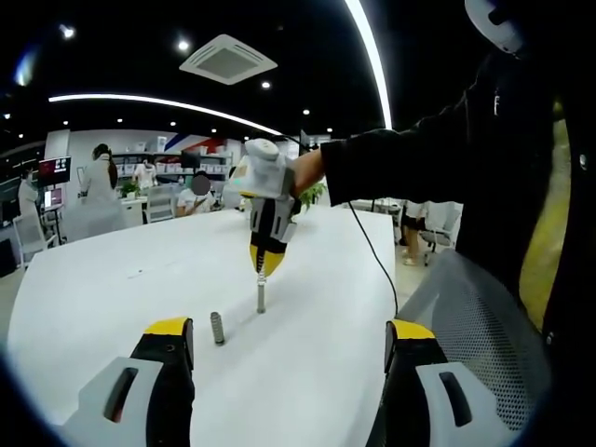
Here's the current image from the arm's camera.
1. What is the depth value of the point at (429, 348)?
0.2 feet
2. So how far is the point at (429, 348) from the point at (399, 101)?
14.2 feet
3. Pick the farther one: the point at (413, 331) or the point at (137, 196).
the point at (137, 196)
